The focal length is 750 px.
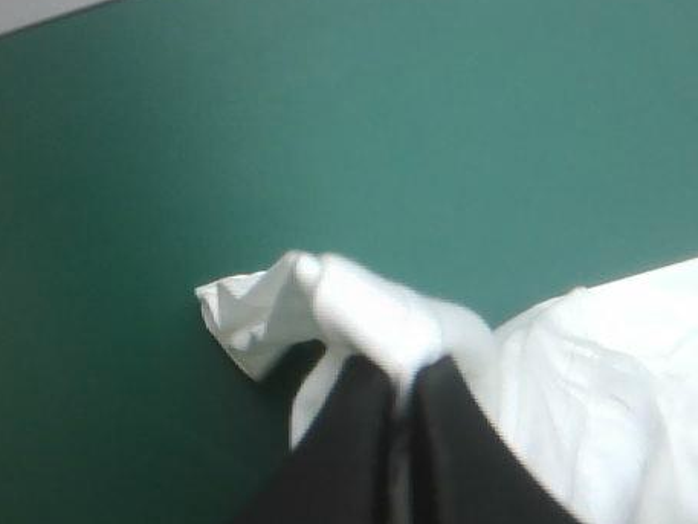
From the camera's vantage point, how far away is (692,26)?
365mm

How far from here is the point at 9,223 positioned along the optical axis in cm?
34.5

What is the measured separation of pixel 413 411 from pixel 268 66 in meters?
0.288

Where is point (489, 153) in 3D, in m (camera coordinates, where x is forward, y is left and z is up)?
(0.342, -0.065, 0.050)

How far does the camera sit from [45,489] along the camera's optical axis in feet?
0.991

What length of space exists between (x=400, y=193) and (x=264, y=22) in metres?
0.115

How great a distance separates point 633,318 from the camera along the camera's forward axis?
0.306 metres

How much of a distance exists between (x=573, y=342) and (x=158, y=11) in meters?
0.255

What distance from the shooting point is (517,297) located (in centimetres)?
31.9

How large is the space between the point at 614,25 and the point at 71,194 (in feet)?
0.895

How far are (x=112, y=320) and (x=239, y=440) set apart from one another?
0.075m

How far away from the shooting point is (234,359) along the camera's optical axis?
0.320 meters

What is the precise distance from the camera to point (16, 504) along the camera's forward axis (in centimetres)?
30.2

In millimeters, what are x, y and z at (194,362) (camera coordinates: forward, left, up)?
(317, 62, -41)

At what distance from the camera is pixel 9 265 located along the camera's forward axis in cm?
33.8

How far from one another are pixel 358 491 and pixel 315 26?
32.3cm

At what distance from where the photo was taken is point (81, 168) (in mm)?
352

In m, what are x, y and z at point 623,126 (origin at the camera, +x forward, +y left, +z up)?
(0.345, -0.129, 0.064)
